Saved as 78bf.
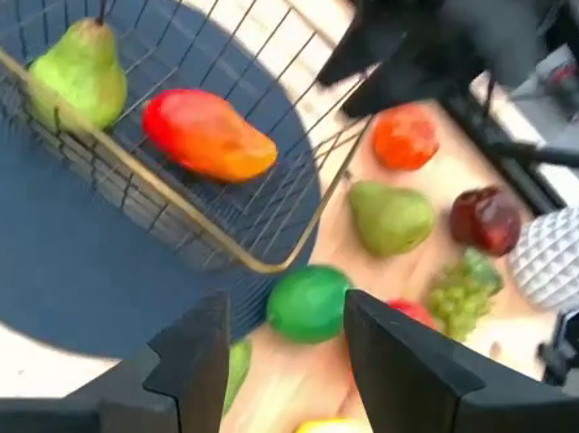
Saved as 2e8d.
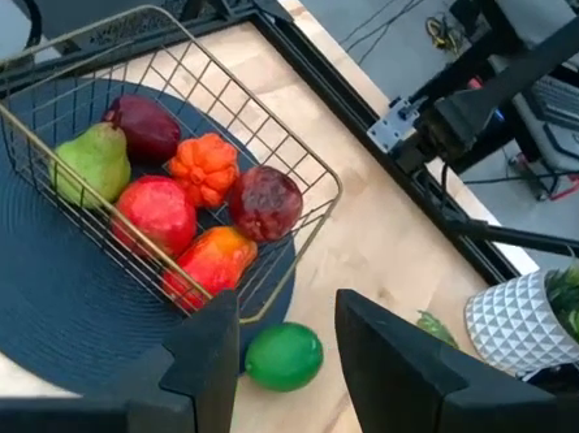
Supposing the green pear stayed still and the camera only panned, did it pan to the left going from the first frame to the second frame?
no
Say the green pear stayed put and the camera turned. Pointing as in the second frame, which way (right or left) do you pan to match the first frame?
left
